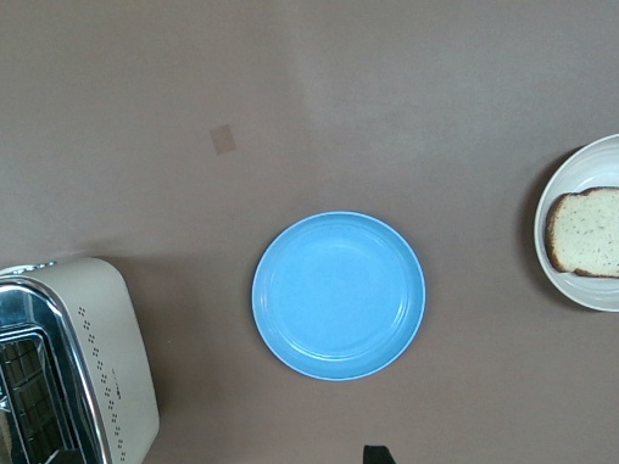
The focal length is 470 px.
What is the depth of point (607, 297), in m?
0.539
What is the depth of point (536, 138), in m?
0.531
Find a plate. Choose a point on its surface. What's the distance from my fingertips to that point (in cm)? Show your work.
Where the fingertips would meet: at (226, 456), depth ≈ 16.4 cm
Plate: at (340, 284), depth ≈ 55.4 cm
Forward = object depth − fingertip depth = 55.4 − 16.4 = 39.0 cm
Right of the fingertips ≈ 10.9 cm
Down from the fingertips ≈ -5.5 cm
Distance = √(forward² + right² + down²) = √(39.0² + 10.9² + (-5.5)²) = 40.9 cm
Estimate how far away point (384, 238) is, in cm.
53.7
